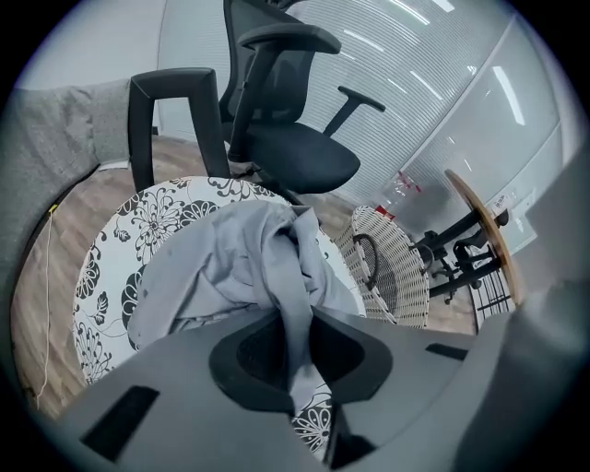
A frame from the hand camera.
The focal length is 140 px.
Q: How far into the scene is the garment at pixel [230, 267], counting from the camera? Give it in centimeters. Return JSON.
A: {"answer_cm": 11.0}
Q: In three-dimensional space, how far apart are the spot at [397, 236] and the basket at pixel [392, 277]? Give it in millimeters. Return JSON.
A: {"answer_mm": 184}
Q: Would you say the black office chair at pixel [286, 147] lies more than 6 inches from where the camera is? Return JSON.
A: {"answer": true}
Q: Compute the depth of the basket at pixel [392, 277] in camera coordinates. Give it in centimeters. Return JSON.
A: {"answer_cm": 52.9}
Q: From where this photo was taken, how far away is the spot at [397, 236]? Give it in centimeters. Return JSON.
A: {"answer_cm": 50.9}
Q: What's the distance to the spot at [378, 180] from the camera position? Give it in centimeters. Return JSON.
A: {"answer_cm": 101.6}
